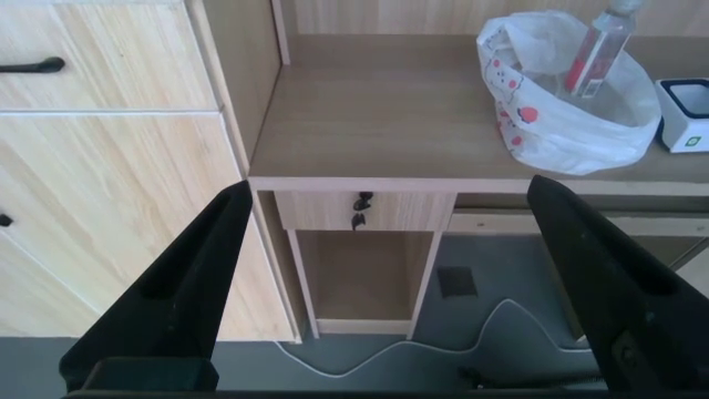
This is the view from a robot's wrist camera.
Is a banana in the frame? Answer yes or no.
No
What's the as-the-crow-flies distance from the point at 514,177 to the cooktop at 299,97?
Not found
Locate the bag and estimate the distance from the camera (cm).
565,111, 49.3 cm
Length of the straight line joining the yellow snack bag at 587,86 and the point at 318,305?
Not in the image
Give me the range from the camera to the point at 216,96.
43.9 cm
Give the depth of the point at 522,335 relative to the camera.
107.7 cm
